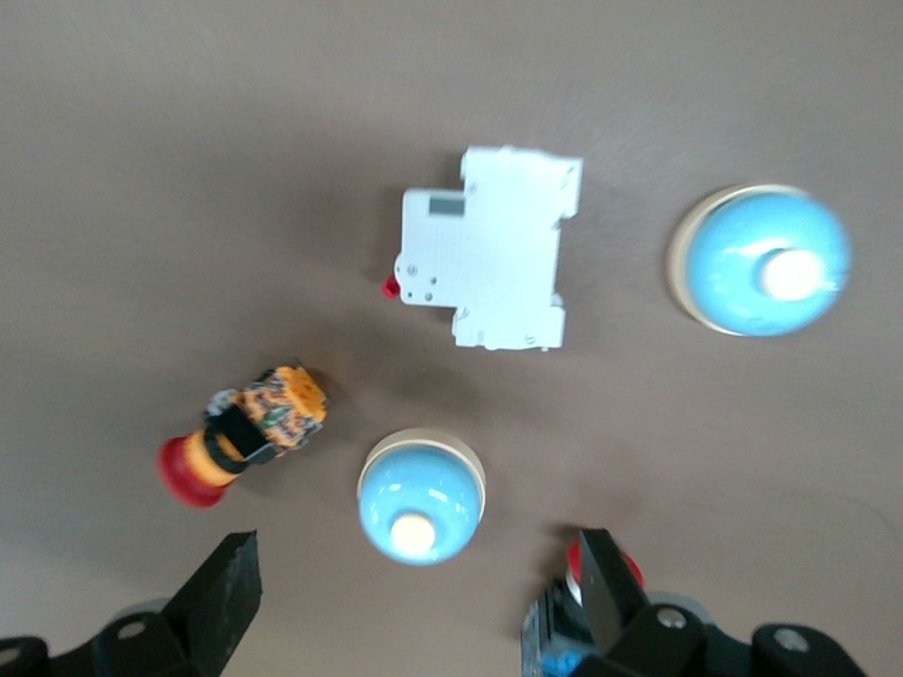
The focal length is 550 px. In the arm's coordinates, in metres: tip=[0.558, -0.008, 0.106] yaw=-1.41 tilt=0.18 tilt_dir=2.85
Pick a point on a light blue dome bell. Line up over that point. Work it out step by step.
Light blue dome bell: at (759, 257)
Going straight down, the gripper lands at: (447, 401)
Gap right in the picture ≈ 0.123 m
Gap up in the picture ≈ 0.075 m
Picture right, in the arm's axes = (cos(yaw), sin(yaw)) = (cos(-1.41), sin(-1.41)) = (0.160, -0.987)
Picture up, in the arm's axes = (-sin(yaw), cos(yaw)) = (0.987, 0.160)
Move = gap right · picture right + gap up · picture up = 0.123 · (0.160, -0.987) + 0.075 · (0.987, 0.160) = (0.094, -0.109) m
Target = tip + move = (0.558, -0.008) + (0.094, -0.109) = (0.652, -0.117) m
Distance to move = √(0.094² + (-0.109)²) = 0.144 m
Lined up before the move (within 0.02 m)? 0.144 ≥ 0.02, so no
